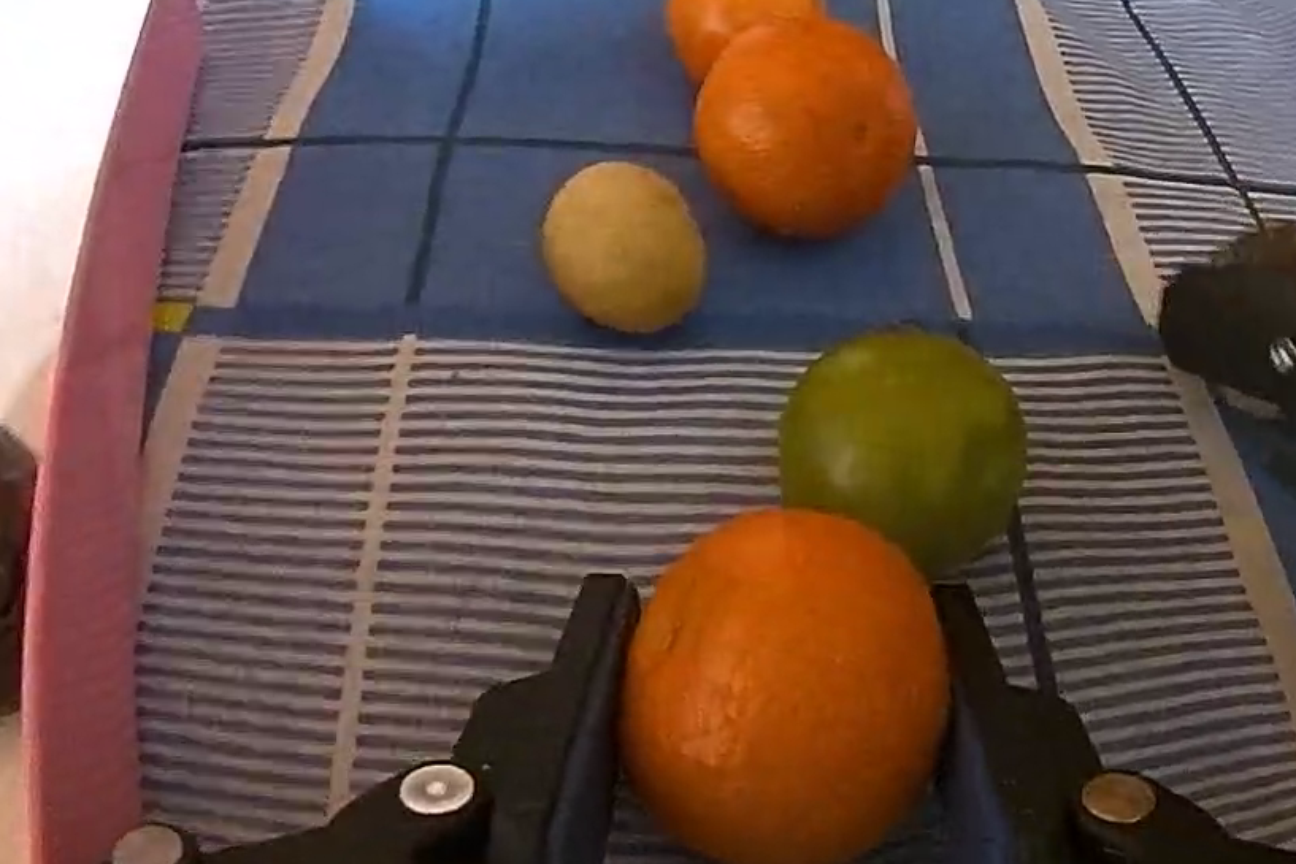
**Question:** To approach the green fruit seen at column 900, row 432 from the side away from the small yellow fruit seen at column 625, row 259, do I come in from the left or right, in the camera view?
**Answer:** Right.

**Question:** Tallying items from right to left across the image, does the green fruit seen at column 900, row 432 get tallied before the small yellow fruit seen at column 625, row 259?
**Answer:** Yes.

